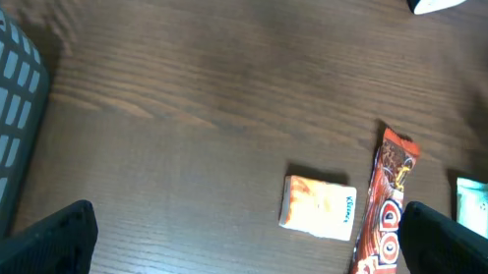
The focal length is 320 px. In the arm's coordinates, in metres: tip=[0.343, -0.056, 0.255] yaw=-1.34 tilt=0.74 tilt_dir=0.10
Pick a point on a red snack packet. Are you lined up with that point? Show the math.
Red snack packet: at (377, 249)
Going straight down, the gripper lands at: (216, 202)
Offset right in the image ≈ 0.167 m
Offset up in the image ≈ -0.046 m
Image right, in the arm's axes = (cos(yaw), sin(yaw)) = (cos(-1.34), sin(-1.34)) = (0.229, -0.973)
Image up, in the arm's axes = (-sin(yaw), cos(yaw)) = (0.973, 0.229)
Move = offset right × image right + offset up × image up = 0.167 × (0.229, -0.973) + (-0.046) × (0.973, 0.229) = (-0.007, -0.173) m
Goal = tip + move = (0.343, -0.056) + (-0.007, -0.173) = (0.336, -0.229) m
Length of the move = √((-0.007)² + (-0.173)²) = 0.173 m
Lined up (within 0.02 m)? 0.173 ≥ 0.02, so no
